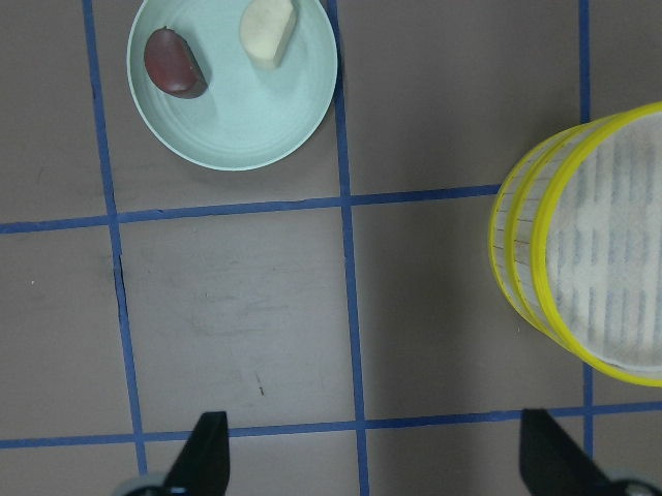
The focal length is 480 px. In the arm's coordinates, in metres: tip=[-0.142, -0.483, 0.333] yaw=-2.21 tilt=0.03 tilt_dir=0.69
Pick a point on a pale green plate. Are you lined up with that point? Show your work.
Pale green plate: at (253, 116)
Going straight down, the gripper lands at: (356, 273)
Error right in the image ≈ -0.102 m
Error up in the image ≈ 0.160 m
Image right, in the arm's axes = (cos(yaw), sin(yaw)) = (cos(-2.21), sin(-2.21)) = (-0.597, -0.803)
Image up, in the arm's axes = (-sin(yaw), cos(yaw)) = (0.803, -0.597)
Move = error right · image right + error up · image up = -0.102 · (-0.597, -0.803) + 0.160 · (0.803, -0.597) = (0.189, -0.014) m
Target = tip + move = (-0.142, -0.483) + (0.189, -0.014) = (0.047, -0.497) m
Distance to move = √(0.189² + (-0.014)²) = 0.190 m
Lined up (within 0.02 m)? 0.190 ≥ 0.02, so no
